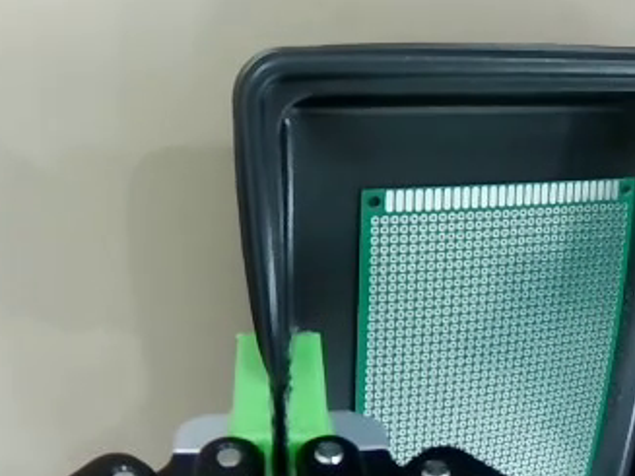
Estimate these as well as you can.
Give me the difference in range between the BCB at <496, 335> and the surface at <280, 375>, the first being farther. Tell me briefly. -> Roughly 4.1 centimeters farther from the camera.
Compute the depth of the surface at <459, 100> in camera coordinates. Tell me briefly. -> 15.2 centimeters, roughly.
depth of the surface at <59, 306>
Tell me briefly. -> Estimated at 17.3 centimeters.
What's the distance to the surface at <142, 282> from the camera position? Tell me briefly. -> Approximately 17.4 centimeters.
